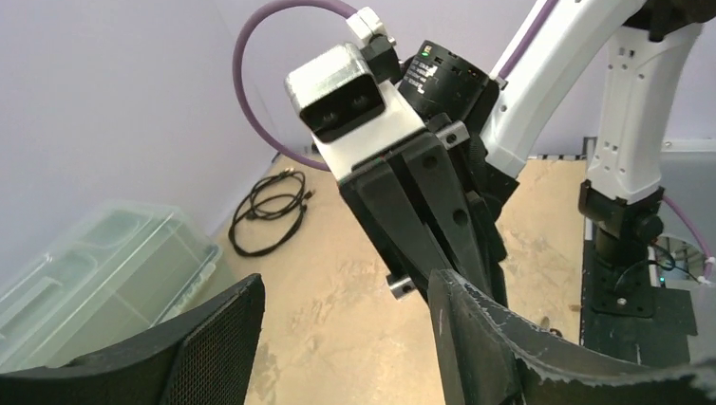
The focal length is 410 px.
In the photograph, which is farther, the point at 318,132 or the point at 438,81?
the point at 438,81

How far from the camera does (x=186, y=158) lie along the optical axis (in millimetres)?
851

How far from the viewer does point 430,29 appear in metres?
0.746

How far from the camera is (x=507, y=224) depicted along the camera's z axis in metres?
0.679

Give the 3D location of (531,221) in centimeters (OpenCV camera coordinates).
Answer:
(29.0, 3.2, 66.9)

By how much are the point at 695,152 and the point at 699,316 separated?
340 mm

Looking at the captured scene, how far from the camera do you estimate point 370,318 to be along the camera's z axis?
61.8 centimetres

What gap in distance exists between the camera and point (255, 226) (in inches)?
34.40

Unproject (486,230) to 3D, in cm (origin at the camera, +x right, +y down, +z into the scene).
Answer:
(7.7, 1.6, 24.0)

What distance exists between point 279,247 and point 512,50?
1.919ft

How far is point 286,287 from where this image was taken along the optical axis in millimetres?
715

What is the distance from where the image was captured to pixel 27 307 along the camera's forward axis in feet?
1.723

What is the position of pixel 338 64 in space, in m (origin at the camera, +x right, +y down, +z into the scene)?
(-0.009, -0.066, 0.196)

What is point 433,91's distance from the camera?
28.3 cm

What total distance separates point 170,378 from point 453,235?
158 millimetres

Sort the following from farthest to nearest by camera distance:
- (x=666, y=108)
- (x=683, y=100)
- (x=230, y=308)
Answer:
(x=683, y=100) → (x=666, y=108) → (x=230, y=308)

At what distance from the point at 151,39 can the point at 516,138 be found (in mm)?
724

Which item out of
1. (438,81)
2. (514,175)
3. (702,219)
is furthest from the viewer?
(702,219)

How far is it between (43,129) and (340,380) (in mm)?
575

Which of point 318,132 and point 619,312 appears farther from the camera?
point 619,312

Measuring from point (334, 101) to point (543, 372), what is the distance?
0.165m

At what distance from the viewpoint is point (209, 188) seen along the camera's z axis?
909 millimetres

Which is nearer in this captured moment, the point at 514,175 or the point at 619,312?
the point at 514,175
